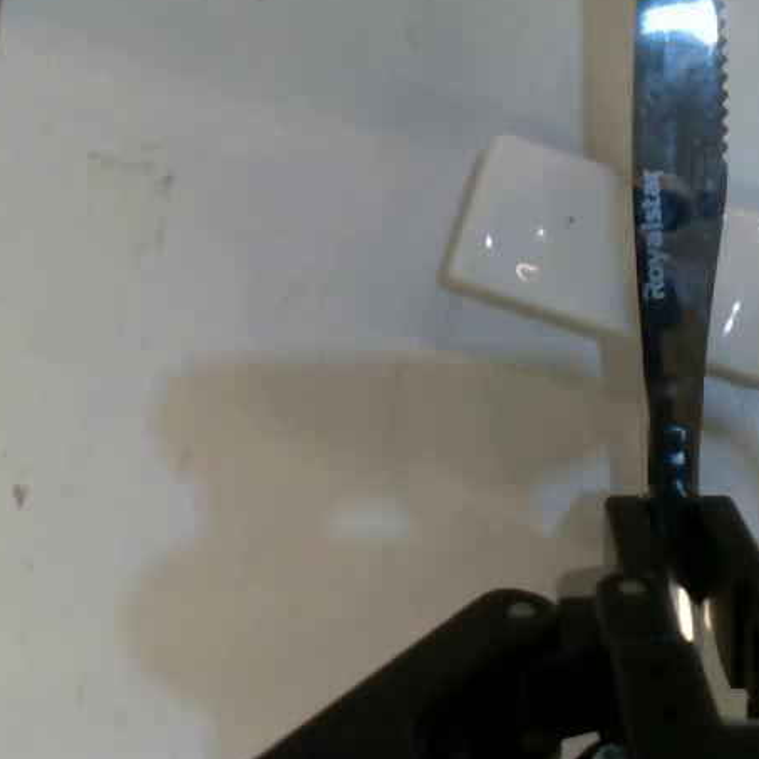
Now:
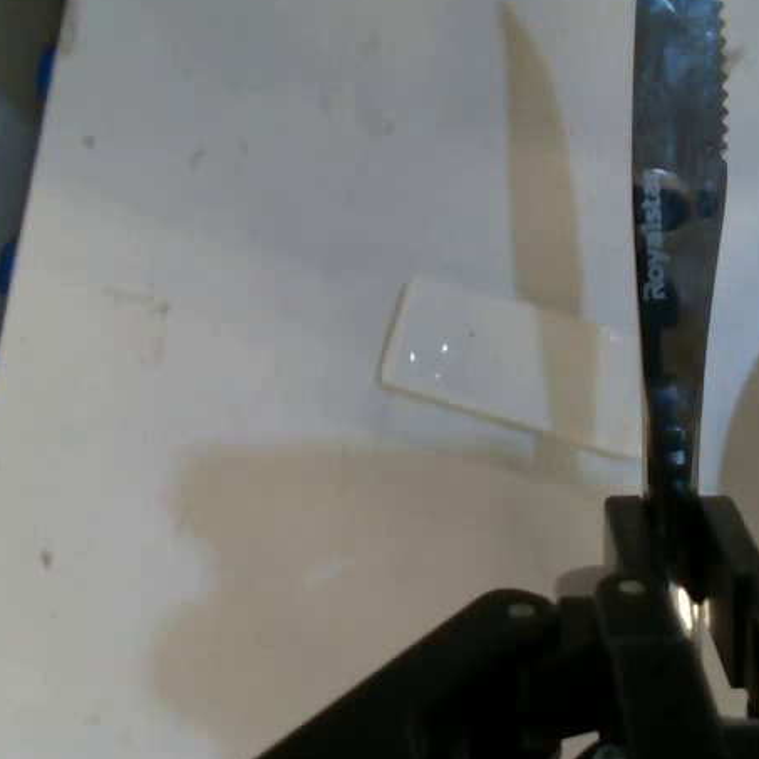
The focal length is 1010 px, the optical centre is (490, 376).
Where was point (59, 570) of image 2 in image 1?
[33, 509]
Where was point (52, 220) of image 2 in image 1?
[24, 61]
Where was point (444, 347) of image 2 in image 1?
[539, 232]
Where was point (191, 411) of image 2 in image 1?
[202, 312]
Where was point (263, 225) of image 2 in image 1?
[296, 72]
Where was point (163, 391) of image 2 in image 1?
[165, 286]
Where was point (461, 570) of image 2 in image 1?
[543, 522]
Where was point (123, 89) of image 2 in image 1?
out of view
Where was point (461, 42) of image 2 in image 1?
out of view
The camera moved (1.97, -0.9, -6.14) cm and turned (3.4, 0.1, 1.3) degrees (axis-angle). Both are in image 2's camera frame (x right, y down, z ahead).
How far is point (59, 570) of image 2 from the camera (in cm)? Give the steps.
Match in image 1: (33, 509)
Lens distortion: small
Corrected for the turn = (33, 509) rotated by (-3.4, -0.1, -1.3) degrees = (30, 581)
Parallax in x = 30 - 59 = -29 px
Pixels from centre = 30 - 490 = -460 px
Depth = (focal length · move right - pixels from centre · move ahead) / parallax = (1010 · 1.97 - (-460) · (-6.14)) / (-29) = (1989.7 - 2824.4) / (-29) = -834.7 / (-29) = 28.8 cm
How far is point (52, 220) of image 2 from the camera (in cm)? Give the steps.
Match in image 1: (24, 61)
Lens distortion: small
Corrected for the turn = (24, 61) rotated by (-3.4, -0.1, -1.3) degrees = (23, 136)
Parallax in y = 136 - 220 = -84 px
Pixels from centre = 136 - 376 = -240 px
Depth = (focal length · move down - pixels from centre · move ahead) / parallax = (1010 · (-0.9) - (-240) · (-6.14)) / (-84) = (-909 - 1473.6) / (-84) = -2382.6 / (-84) = 28.4 cm
